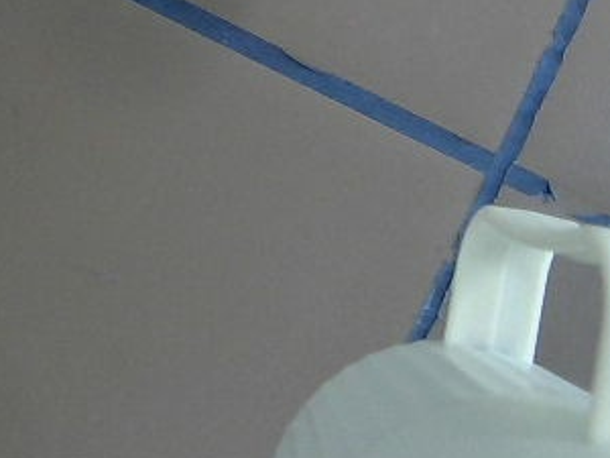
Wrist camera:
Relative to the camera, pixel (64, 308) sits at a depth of 389 mm.
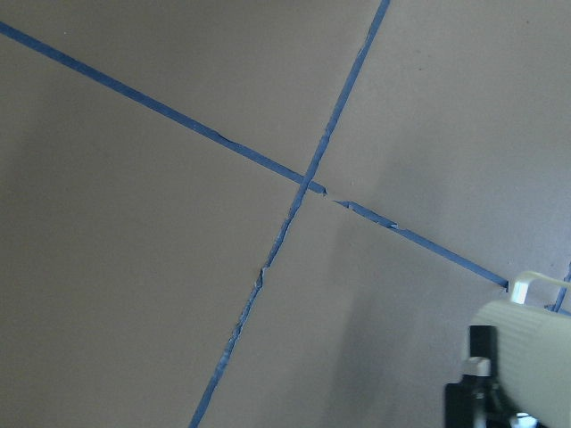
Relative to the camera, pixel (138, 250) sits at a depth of 421 mm.
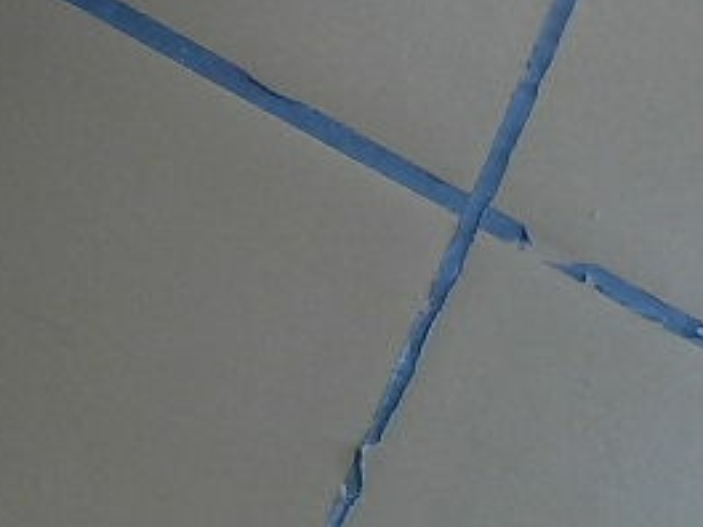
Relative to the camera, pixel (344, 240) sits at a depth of 493 mm.
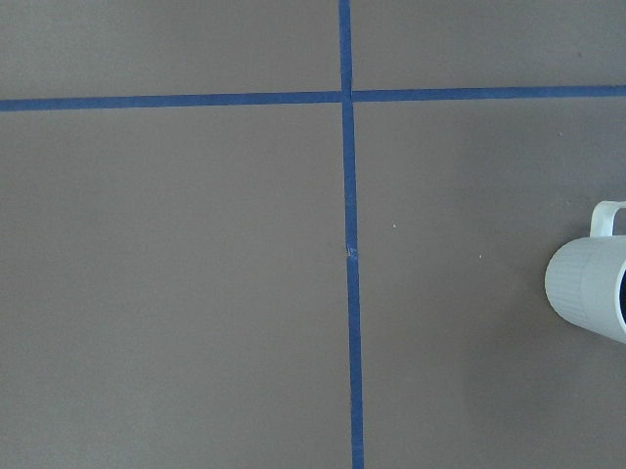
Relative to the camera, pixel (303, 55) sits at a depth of 392 mm.
